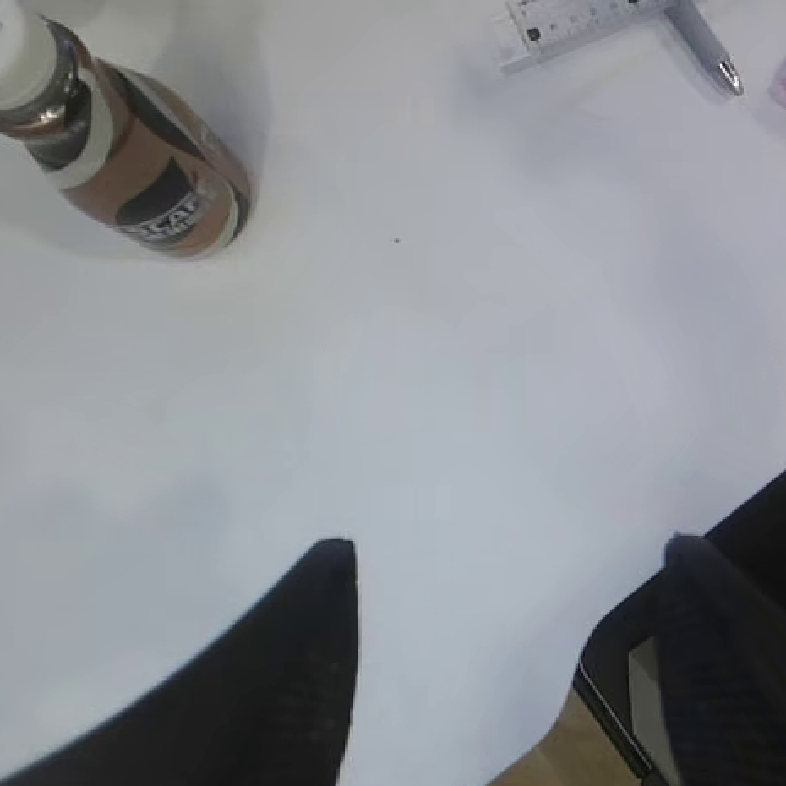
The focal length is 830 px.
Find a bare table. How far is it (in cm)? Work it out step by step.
Pixel: (507, 391)
Endpoints: (491, 76), (491, 776)
Size in the image = 776 - 76 = 700 px
Physical size ~ 32.1 cm
Distance from the camera = focal length * physical size / size in the image = 830 * 32.1 / 700 = 38.1 cm
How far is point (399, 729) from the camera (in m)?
0.374
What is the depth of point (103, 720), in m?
0.374
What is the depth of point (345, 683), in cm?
11.2
